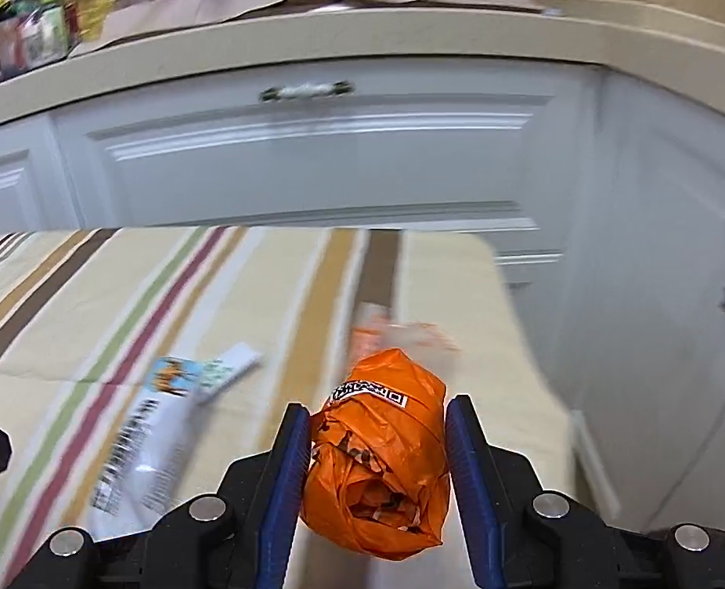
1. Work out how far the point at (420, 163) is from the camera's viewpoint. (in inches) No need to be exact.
26
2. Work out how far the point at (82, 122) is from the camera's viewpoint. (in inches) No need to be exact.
23
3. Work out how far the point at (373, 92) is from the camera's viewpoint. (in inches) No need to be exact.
23
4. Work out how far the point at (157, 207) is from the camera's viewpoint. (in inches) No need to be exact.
26
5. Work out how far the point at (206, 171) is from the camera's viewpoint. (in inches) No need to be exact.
25
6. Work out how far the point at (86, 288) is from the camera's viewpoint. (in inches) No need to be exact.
14
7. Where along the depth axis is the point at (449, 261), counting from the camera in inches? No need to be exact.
14
